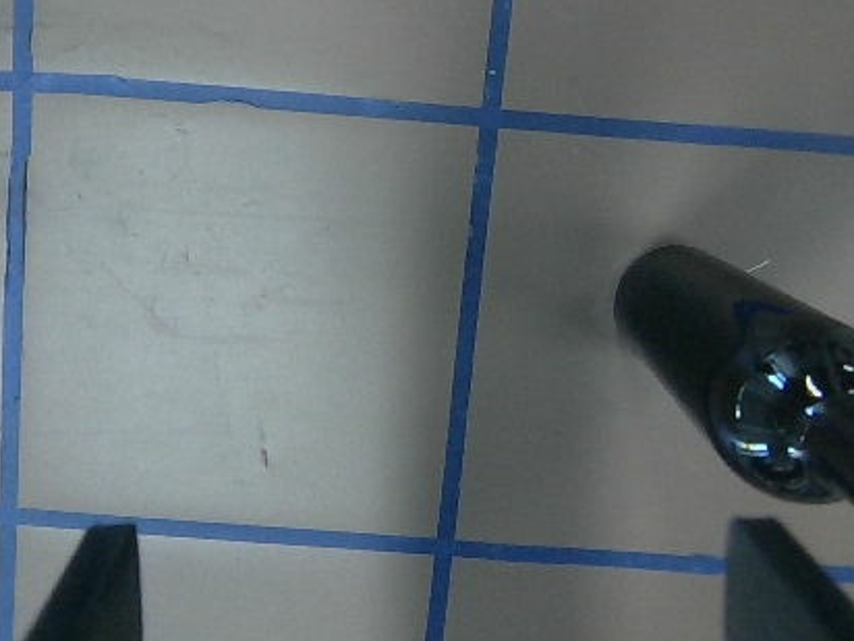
### Tell me the sideways distance I'd have to cover to line up with the bottle.
1. 0.15 m to the left 2. 0.15 m to the right
2.

### What forward advance puts the fingertips level with the bottle?
1. 0.18 m 2. 0.32 m
1.

